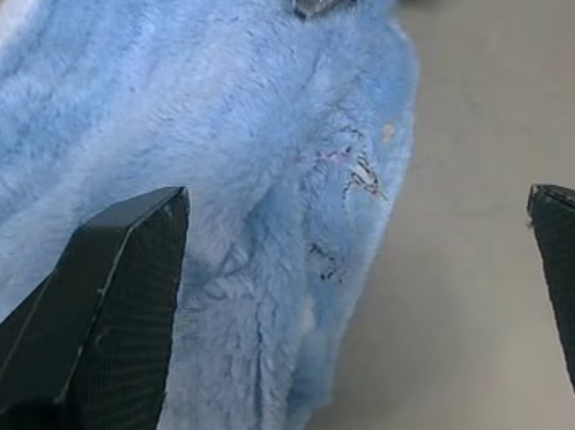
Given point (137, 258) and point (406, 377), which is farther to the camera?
point (406, 377)

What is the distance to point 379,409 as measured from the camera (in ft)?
0.524

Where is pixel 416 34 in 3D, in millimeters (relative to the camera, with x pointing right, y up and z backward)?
(49, 69, -238)

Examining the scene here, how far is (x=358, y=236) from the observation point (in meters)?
0.173

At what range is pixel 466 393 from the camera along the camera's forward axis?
163 mm

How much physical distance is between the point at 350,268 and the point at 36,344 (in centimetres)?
11.2

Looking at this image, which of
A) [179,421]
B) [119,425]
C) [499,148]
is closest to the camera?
[119,425]

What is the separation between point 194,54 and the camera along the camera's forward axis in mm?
187

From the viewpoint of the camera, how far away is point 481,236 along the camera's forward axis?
0.189 metres

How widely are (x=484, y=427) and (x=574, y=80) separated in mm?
134

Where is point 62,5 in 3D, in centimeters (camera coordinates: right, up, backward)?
(-6.7, 6.2, -18.6)

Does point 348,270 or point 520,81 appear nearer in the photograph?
point 348,270

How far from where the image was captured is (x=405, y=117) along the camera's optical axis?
0.642ft

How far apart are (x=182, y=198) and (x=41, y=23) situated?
105 millimetres

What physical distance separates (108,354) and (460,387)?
11.6 cm

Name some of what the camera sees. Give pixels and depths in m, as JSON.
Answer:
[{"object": "towel", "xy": [145, 73], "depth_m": 0.185}]

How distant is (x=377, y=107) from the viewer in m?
0.190

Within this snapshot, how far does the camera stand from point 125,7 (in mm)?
193
